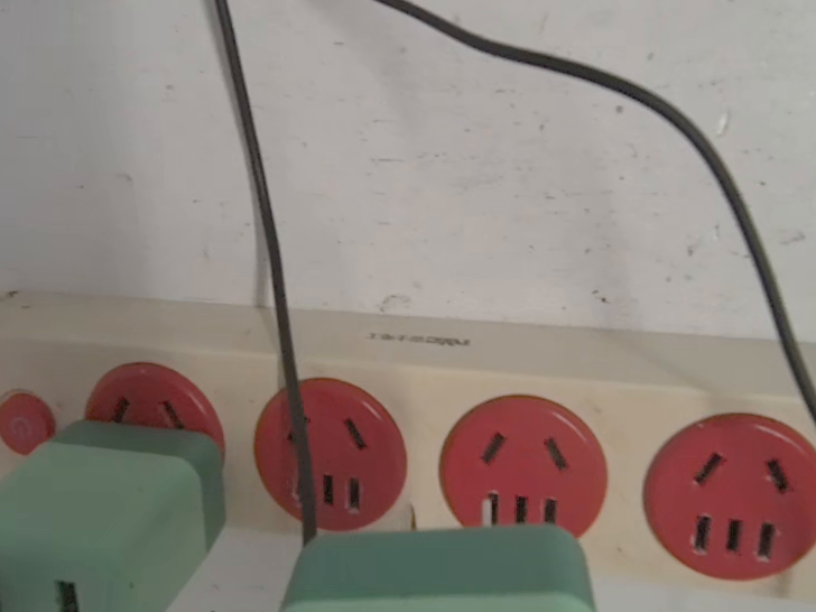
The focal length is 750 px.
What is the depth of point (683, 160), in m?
0.170
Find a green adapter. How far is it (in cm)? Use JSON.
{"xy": [91, 536], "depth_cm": 14.0}
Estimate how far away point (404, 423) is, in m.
0.169
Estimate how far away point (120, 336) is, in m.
0.182
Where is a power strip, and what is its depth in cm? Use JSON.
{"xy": [636, 437], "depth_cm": 15.9}
